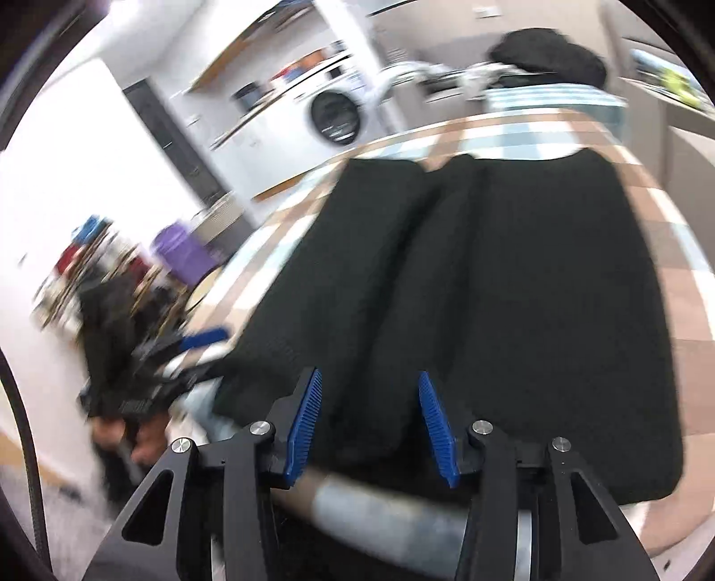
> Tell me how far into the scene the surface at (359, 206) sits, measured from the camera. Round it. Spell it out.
twenty-seven centimetres
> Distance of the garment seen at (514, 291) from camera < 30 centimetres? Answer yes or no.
yes
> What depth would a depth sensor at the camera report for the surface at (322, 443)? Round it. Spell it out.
fifteen centimetres
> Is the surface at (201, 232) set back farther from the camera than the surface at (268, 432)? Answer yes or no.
yes
